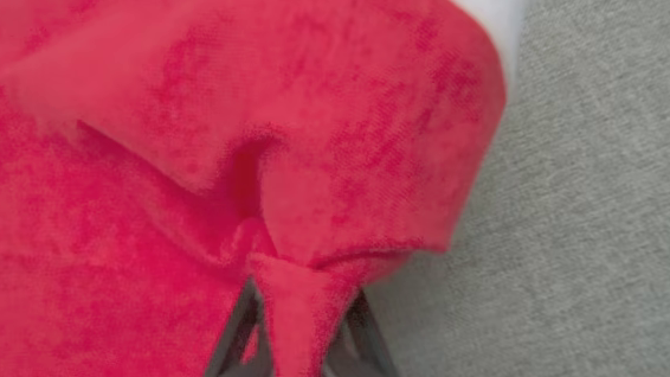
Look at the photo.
the spot at x=573, y=64 distance to camera (cm): 16.5
d(the spot at x=632, y=176, the spot at x=594, y=261) (cm): 2.4
viewer distance to the spot at x=632, y=176 (cm): 14.4
the spot at x=663, y=16 vs the spot at x=482, y=313 nearer: spot at x=482, y=313
camera-to-spot at x=652, y=222 distance (cm): 13.8
the spot at x=594, y=261 depth from viewpoint (cm): 13.7
line length the spot at x=652, y=222 to the spot at x=516, y=291 (cm): 3.4
range to the spot at x=516, y=291 (cm): 13.9
